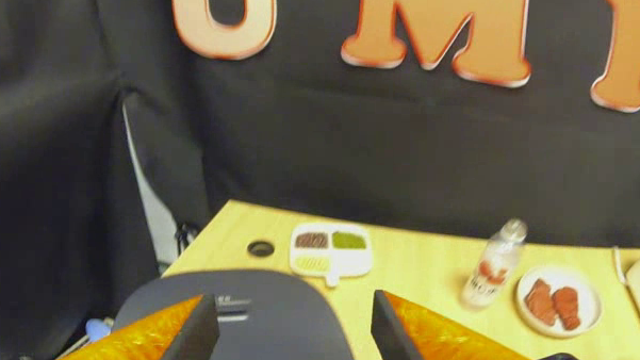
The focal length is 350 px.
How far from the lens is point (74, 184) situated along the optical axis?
71.6 cm

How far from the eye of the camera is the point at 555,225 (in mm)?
620

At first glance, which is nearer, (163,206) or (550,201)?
(550,201)

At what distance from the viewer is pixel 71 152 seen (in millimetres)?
683

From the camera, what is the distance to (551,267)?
56.7 cm

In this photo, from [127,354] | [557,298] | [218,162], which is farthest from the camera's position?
[218,162]

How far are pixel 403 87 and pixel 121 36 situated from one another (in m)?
0.730

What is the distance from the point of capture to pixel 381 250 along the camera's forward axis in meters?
0.666

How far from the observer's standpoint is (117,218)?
3.089ft

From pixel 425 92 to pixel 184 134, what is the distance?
0.669 meters

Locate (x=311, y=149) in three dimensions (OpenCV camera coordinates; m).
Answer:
(-0.018, -0.075, 0.743)

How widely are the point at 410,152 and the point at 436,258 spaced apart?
0.247 metres

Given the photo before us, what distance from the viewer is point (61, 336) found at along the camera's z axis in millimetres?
736

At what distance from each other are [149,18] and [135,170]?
1.784 ft

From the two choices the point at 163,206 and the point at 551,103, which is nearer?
the point at 551,103

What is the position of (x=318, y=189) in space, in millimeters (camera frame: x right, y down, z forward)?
(-2, 24, 797)

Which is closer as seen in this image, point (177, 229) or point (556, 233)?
point (556, 233)

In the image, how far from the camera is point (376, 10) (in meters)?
0.528

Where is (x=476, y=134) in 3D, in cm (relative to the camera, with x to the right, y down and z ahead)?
(30.5, -9.5, 60.6)

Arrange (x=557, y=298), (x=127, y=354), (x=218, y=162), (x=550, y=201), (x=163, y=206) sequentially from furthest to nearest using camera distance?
1. (x=163, y=206)
2. (x=218, y=162)
3. (x=550, y=201)
4. (x=557, y=298)
5. (x=127, y=354)

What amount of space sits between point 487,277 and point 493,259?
0.037 metres

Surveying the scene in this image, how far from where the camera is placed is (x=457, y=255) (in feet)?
2.137

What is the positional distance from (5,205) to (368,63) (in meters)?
0.829
